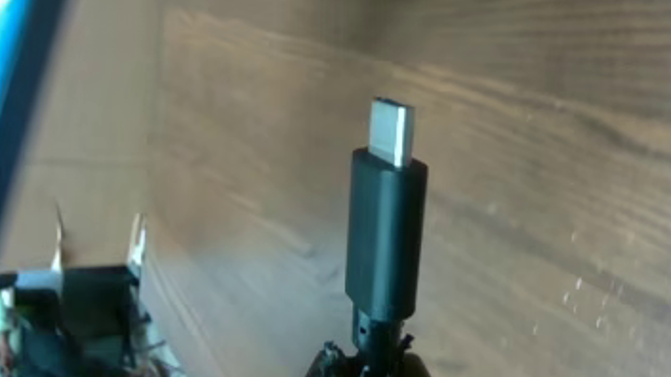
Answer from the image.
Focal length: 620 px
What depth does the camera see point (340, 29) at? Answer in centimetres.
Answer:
The camera is 47.2 cm from point (340, 29).
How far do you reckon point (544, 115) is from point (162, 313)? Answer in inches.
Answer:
I'd say 26.3 in.
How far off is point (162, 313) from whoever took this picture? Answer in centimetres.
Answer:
About 84.9 cm from the camera.
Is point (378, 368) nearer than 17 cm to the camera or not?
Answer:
yes
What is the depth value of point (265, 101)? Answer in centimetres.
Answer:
Maybe 58.1 cm.
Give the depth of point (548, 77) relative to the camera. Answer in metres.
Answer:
0.305 m or so.
